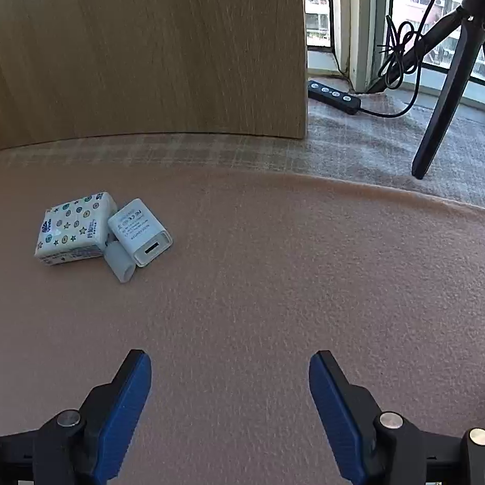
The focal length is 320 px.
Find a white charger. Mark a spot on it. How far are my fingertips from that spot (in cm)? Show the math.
Where the fingertips would meet: pixel (231, 362), depth ≈ 12.9 cm
White charger: pixel (136, 228), depth ≈ 24.5 cm
Ahead = object depth - fingertip depth = 24.5 - 12.9 = 11.6 cm
Right of the fingertips ≈ -7.4 cm
Down from the fingertips ≈ -7.3 cm
Total distance = sqrt(ahead^2 + right^2 + down^2) = sqrt(11.6^2 + (-7.4)^2 + (-7.3)^2) = 15.6 cm
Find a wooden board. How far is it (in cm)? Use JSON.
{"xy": [98, 24], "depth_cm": 22.6}
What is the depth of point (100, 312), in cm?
24.5
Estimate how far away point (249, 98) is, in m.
0.267
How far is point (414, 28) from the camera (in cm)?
20.1
